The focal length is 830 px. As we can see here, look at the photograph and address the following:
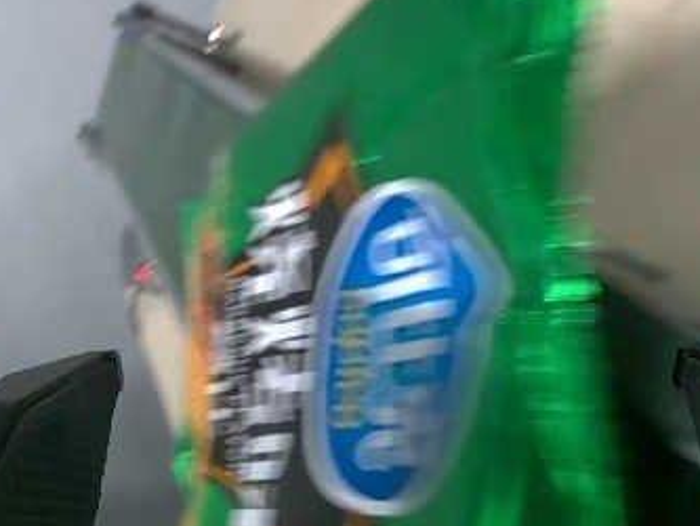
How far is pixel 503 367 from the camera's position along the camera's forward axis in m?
0.102

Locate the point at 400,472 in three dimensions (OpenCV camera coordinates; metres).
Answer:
(0.007, 0.031, 0.120)

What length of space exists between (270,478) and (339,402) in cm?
3.2

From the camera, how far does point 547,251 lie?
0.097 metres

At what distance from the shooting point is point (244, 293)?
186mm

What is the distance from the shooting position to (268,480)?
162 millimetres

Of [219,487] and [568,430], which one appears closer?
[568,430]

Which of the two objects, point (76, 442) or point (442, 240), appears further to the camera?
point (442, 240)

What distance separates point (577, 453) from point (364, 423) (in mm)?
46

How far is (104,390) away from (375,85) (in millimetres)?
71

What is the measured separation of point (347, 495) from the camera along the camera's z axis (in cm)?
13.4

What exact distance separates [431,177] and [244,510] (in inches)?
3.41

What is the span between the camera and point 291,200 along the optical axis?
0.169 metres

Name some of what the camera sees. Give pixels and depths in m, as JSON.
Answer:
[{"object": "green bag", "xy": [413, 398], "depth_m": 0.120}]

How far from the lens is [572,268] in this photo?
0.096 m

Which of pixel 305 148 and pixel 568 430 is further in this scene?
pixel 305 148

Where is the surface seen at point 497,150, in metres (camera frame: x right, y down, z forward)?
(0.018, -0.014, 0.106)

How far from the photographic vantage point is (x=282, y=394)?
161mm
